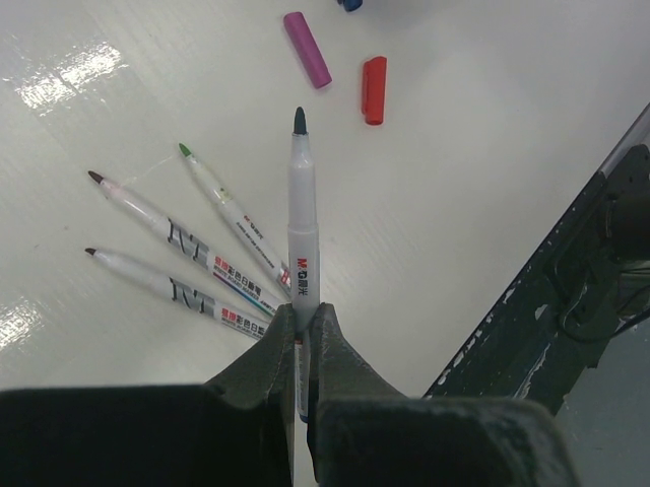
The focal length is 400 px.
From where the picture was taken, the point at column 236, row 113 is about 21 cm away.
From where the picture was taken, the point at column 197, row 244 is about 19 cm away.
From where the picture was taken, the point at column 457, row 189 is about 29 cm away.
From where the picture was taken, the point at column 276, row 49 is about 22 cm away.
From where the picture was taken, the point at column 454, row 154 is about 29 cm away.
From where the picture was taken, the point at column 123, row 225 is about 18 cm away.
